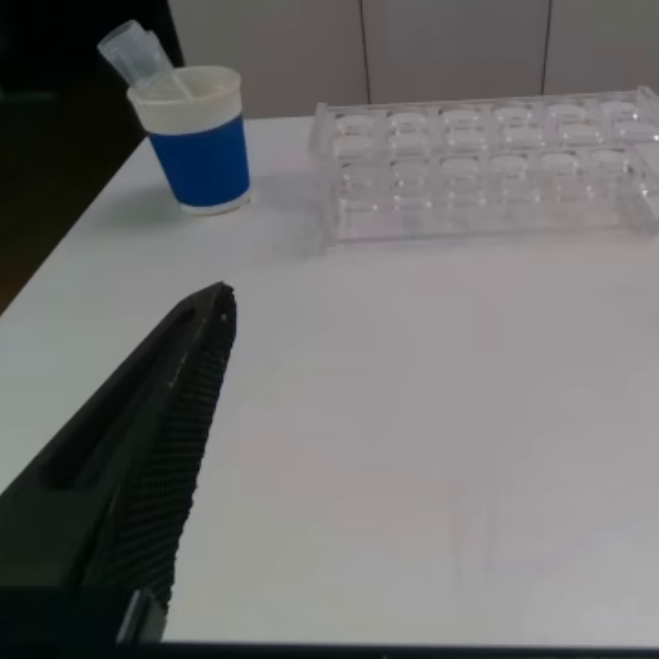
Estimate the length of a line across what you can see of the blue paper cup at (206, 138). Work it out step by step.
Actual span ≈ 6.6 cm
Edges: (158, 159), (243, 123)
Span in pixels = √((243 − 158)² + (159 − 123)²) = 92 px
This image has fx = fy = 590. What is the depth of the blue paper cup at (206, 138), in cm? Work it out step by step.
Depth = focal length × actual span / span in pixels = 590 × 6.6 / 92 = 42.3 cm
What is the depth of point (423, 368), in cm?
31.9
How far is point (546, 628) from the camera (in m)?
0.215
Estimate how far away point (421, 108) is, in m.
0.416
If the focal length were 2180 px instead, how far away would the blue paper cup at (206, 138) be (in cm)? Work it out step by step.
Depth = focal length × actual span / span in pixels = 2180 × 6.6 / 92 = 156.4 cm
